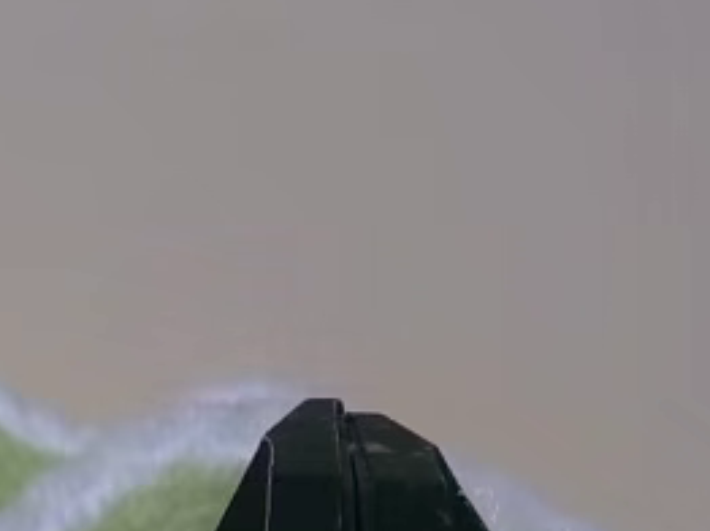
1. How far is the point at (285, 12) from me, looking through this camera?
Along the camera's viewing axis, the point at (285, 12) is 26.8 centimetres out.
2. What's the depth of the point at (142, 58) in this frame?
The depth of the point at (142, 58) is 24.9 centimetres.
3. The point at (535, 90) is how far from the camera?
The z-distance from the camera to the point at (535, 90) is 25.6 centimetres.
4. Is the point at (277, 14) nearer to the camera than the point at (486, 304), or the other way round?
Of the point at (486, 304) and the point at (277, 14), nearest the camera position is the point at (486, 304).
5. What's the camera depth reading for the point at (310, 134)?
The camera is separated from the point at (310, 134) by 23.5 centimetres.
